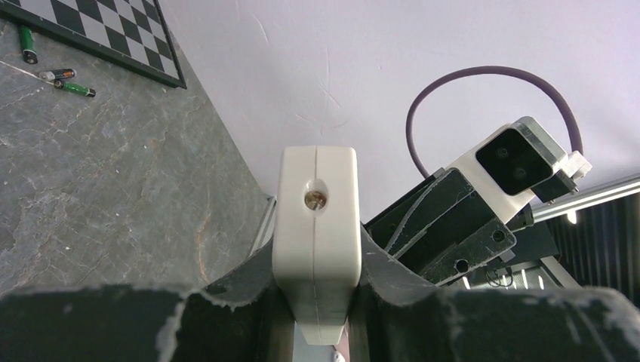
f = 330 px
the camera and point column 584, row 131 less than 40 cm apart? no
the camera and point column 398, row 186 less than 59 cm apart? no
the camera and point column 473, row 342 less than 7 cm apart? yes
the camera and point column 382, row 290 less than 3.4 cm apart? no
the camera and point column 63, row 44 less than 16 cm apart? no
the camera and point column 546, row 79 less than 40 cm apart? no
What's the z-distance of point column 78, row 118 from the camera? 37.2 cm
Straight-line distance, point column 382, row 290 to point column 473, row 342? 3.8 cm
